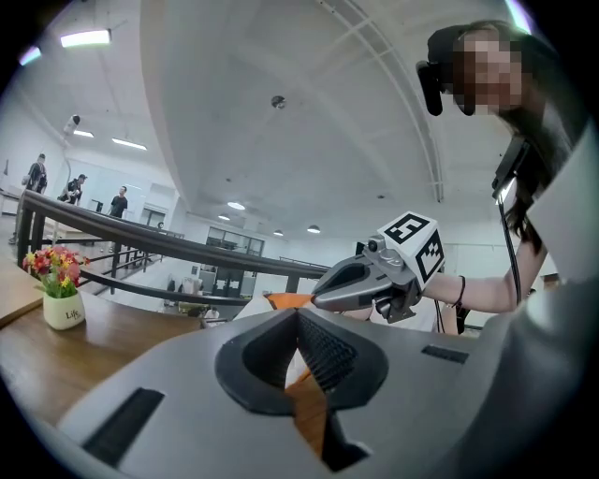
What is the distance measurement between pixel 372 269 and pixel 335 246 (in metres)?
6.451

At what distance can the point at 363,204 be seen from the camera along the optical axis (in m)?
3.839

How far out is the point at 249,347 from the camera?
0.060 metres

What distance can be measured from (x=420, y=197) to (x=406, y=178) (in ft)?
3.193

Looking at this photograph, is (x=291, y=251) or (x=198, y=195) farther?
(x=291, y=251)

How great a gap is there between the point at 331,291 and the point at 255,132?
9.760 ft

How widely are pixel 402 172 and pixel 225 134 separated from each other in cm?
375.2

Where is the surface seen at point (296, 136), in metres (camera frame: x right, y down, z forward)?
(-0.022, -1.871, 2.234)

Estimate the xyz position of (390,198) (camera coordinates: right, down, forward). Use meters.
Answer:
(2.527, -1.091, 3.352)

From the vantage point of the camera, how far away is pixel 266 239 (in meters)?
6.920

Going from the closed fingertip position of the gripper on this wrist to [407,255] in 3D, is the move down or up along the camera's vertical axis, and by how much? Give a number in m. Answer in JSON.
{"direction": "up", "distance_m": 0.033}

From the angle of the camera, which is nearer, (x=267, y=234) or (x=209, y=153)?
(x=209, y=153)

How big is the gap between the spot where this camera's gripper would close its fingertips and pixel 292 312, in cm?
1.6

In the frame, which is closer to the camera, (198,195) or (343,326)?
(343,326)

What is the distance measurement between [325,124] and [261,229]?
533.1cm

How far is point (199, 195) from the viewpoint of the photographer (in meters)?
4.305

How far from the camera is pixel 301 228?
238.47 inches

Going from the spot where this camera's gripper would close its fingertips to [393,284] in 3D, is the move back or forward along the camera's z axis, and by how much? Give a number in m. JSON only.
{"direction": "forward", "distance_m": 0.040}

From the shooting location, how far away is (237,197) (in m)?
4.401

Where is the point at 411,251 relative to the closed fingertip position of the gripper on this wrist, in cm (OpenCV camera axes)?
(12.6, -3.9, 3.0)

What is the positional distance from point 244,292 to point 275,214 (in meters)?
4.081

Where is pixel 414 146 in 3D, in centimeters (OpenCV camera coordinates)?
(212.4, -169.0, 186.1)

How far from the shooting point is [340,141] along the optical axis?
7.261ft

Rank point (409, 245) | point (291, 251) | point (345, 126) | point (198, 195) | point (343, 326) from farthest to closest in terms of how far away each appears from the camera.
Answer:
point (291, 251)
point (198, 195)
point (345, 126)
point (409, 245)
point (343, 326)

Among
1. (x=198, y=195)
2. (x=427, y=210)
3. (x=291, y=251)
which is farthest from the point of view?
(x=291, y=251)

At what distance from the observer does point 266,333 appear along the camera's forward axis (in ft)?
0.241

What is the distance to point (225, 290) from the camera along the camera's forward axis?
20.067 feet
